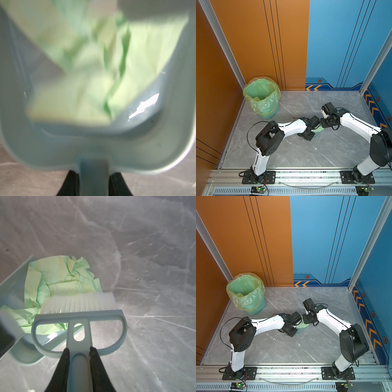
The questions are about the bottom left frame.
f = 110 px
How far away does the spot at pixel column 184, row 273 sit from the point where this was shot?
A) 182mm B) 117mm
A)

Report the depth value at the pale green paper scrap at pixel column 62, row 275.
A) 161mm B) 81mm
A)

Judging by depth only, is the spot at pixel column 187, row 374 nearer to the viewer than the spot at pixel column 146, row 220?
A) No B) Yes
A)

i need the depth for the spot at pixel column 110, row 323
A) 357mm B) 181mm C) 92mm
B)

How far are the spot at pixel column 98, row 368 and the pale green paper scrap at pixel column 62, row 275 from each other?
A) 60mm B) 129mm
B)

Does the gap between the lens and the spot at pixel column 94, row 242 exceed 70mm?
A) Yes B) No
A)

Depth-wise, the spot at pixel column 11, row 358 or the spot at pixel column 98, row 368: which comes first?
A) the spot at pixel column 98, row 368 B) the spot at pixel column 11, row 358
A)

